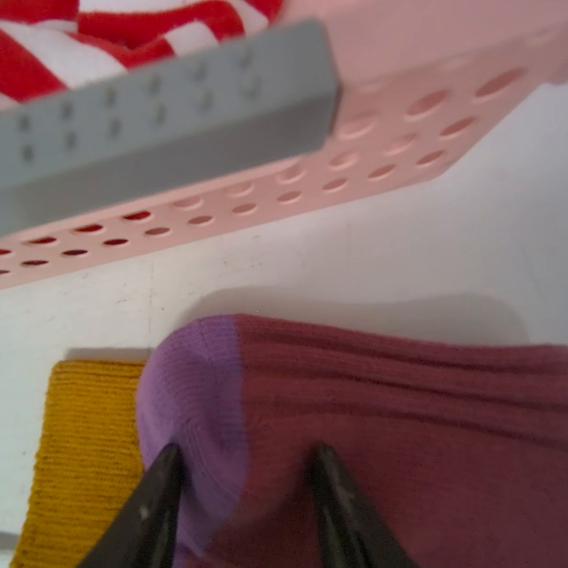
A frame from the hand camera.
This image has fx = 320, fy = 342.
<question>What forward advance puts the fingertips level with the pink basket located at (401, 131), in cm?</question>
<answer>roughly 2.0 centimetres</answer>
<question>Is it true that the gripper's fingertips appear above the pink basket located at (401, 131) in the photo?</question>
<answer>no</answer>
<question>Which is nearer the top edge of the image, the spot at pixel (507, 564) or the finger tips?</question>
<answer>the finger tips</answer>
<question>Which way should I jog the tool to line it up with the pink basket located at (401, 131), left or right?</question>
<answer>right</answer>
